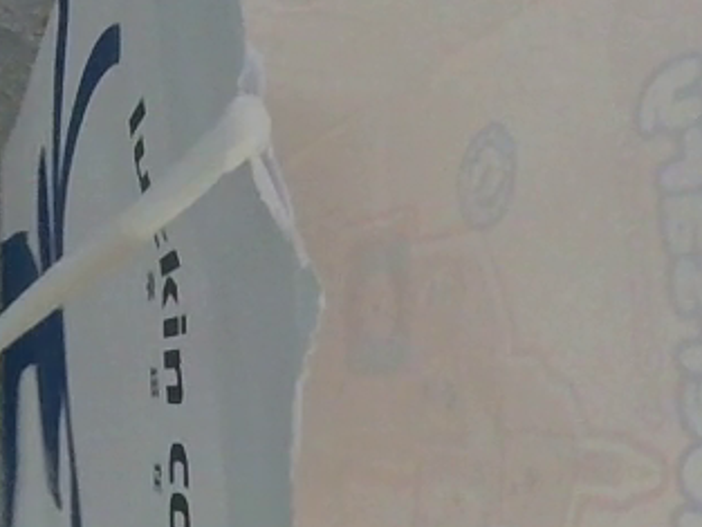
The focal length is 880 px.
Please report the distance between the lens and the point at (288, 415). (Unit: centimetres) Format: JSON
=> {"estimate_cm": 6.4}
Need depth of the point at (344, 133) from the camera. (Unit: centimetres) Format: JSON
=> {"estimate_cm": 20.7}
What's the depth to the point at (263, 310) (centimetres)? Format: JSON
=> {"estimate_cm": 6.8}
